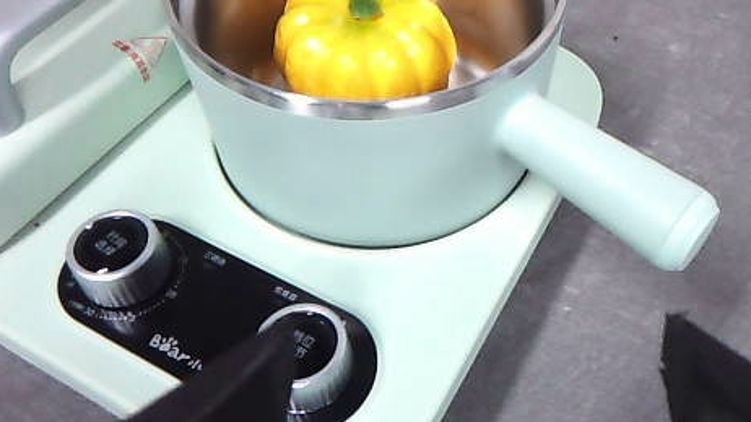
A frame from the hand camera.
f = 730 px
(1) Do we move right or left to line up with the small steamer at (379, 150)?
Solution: I'd say left.
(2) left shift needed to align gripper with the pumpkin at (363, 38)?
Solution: yes
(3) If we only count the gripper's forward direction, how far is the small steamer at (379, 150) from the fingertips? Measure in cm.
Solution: Estimated 14.0 cm.
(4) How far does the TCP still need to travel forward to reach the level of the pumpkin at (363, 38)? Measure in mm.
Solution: 212 mm from the fingertips.
